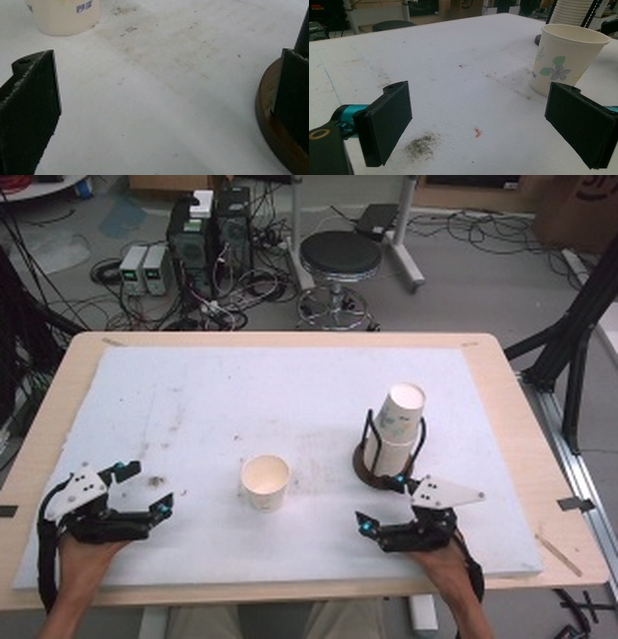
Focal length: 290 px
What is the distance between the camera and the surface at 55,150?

Around 14.6 centimeters.

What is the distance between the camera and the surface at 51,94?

Around 10.4 centimeters.

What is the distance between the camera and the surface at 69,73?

Around 18.9 centimeters.

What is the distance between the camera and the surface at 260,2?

Around 25.6 centimeters.

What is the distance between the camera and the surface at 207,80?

Around 18.3 centimeters.

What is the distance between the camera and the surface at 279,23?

Around 23.0 centimeters.

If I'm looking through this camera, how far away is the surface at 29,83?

Estimated at 8.6 centimeters.

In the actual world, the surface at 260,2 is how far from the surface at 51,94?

Roughly 21.3 centimeters in a straight line.

